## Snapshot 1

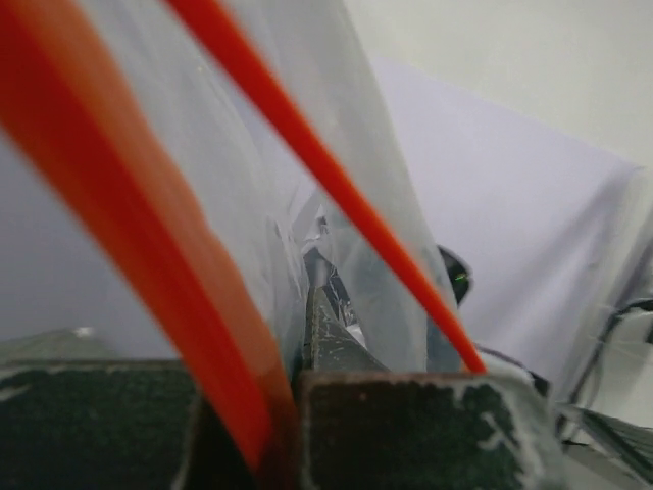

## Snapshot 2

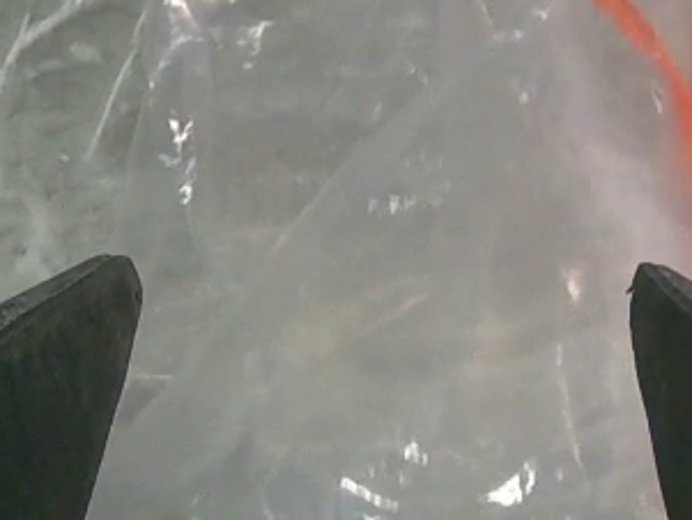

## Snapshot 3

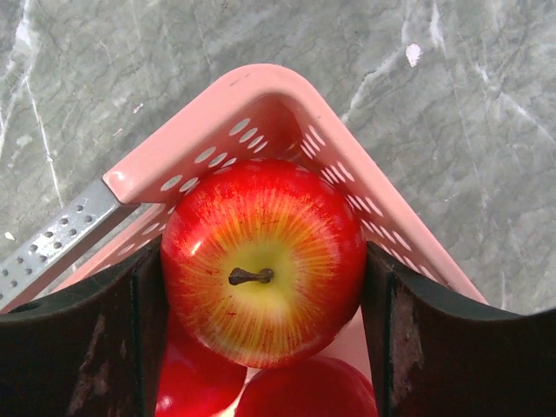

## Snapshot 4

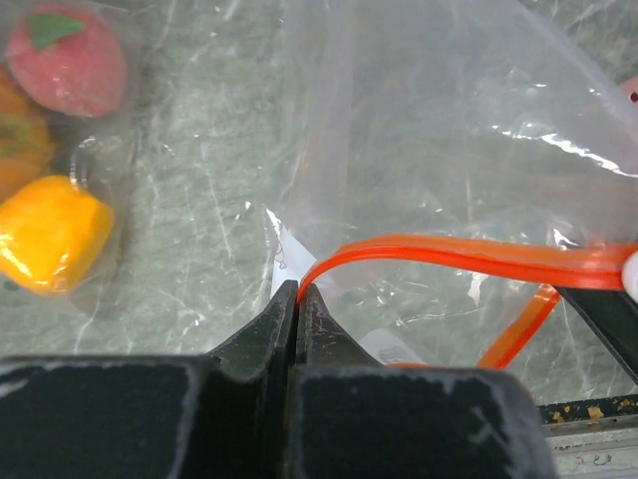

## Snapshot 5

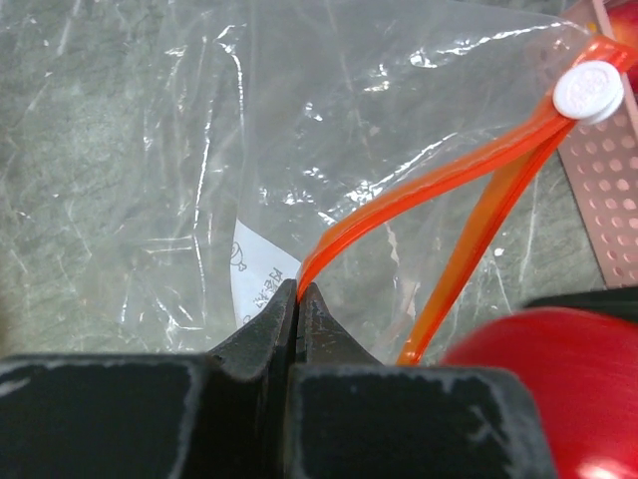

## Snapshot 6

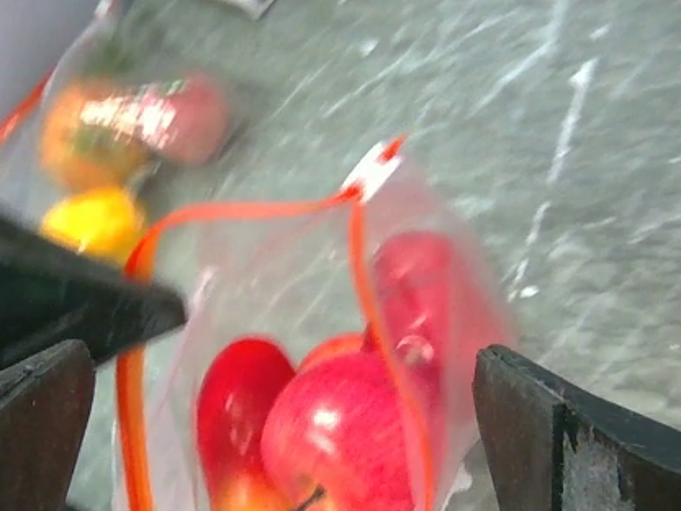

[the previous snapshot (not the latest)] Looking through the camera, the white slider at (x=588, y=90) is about 10.7 cm away.
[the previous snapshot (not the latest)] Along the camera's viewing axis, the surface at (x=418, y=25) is 29.3 cm out.
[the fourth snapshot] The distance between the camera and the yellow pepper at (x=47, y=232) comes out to 26.4 cm.
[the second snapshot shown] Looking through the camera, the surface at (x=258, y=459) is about 29.7 cm away.
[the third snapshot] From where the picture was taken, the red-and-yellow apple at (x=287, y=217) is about 10.7 cm away.
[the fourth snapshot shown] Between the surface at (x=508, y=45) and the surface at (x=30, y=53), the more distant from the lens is the surface at (x=508, y=45).
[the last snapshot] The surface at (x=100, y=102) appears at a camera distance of 52.5 cm.
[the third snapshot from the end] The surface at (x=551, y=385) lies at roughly 35.7 cm from the camera.
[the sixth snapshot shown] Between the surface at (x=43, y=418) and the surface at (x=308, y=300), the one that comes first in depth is the surface at (x=43, y=418).
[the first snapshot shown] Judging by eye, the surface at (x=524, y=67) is 55.1 cm from the camera.
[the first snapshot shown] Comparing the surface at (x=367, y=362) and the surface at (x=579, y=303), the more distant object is the surface at (x=579, y=303).
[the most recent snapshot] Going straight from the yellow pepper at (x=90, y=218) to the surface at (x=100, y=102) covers 9.9 cm.
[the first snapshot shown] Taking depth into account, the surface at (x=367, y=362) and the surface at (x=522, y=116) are 58.6 cm apart.
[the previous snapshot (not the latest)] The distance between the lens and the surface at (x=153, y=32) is 27.4 cm.
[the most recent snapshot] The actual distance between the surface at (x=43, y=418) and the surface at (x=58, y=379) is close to 0.9 cm.
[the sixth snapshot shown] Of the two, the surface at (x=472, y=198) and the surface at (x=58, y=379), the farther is the surface at (x=472, y=198).
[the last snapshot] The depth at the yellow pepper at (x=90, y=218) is 50.6 cm.
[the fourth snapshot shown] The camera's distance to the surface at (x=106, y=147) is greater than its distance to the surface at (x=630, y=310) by 12.2 cm.
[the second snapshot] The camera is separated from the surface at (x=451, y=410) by 32.7 cm.
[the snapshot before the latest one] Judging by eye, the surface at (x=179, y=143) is 28.3 cm from the camera.
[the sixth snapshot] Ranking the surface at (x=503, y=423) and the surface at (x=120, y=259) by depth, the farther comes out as the surface at (x=120, y=259).
